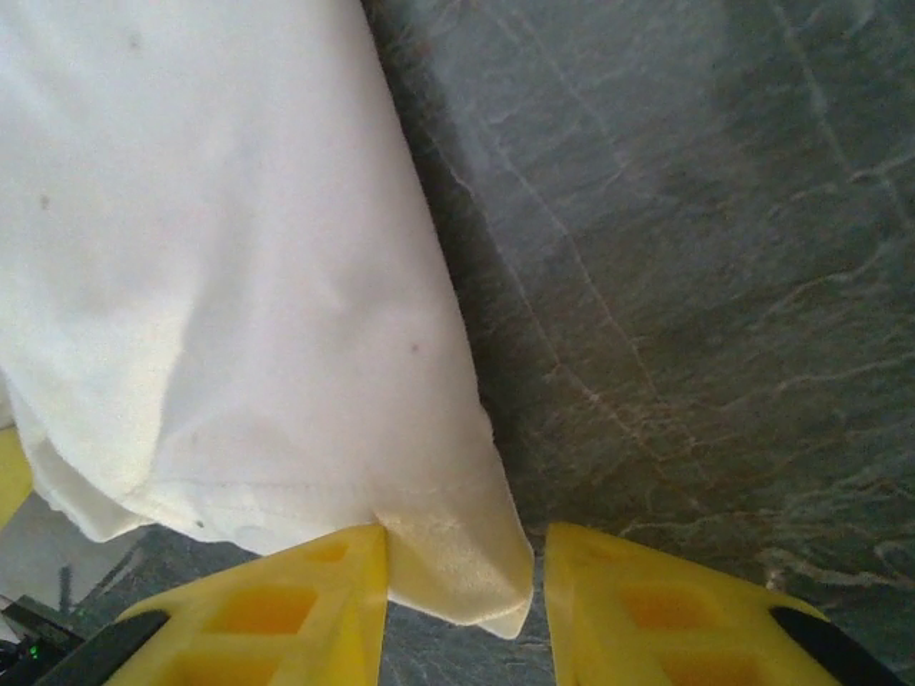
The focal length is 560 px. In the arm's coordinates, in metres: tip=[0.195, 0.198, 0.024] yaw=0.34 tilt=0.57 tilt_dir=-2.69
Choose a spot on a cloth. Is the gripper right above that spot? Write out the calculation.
Cloth: at (236, 363)
Going straight down, the gripper lands at: (465, 548)
Offset right in the image ≈ -0.052 m
Offset up in the image ≈ 0.020 m
Image right, in the arm's axes = (cos(yaw), sin(yaw)) = (cos(0.34), sin(0.34)) = (0.943, 0.333)
Image up, in the arm's axes = (-sin(yaw), cos(yaw)) = (-0.333, 0.943)
Move = offset right * image right + offset up * image up = -0.052 * (0.943, 0.333) + 0.020 * (-0.333, 0.943) = (-0.056, 0.002) m
Target = tip + move = (0.195, 0.198) + (-0.056, 0.002) = (0.139, 0.200) m
Distance to move = sqrt((-0.056)^2 + 0.002^2) = 0.056 m
Lined up (within 0.02 m)? 0.056 >= 0.02, so no
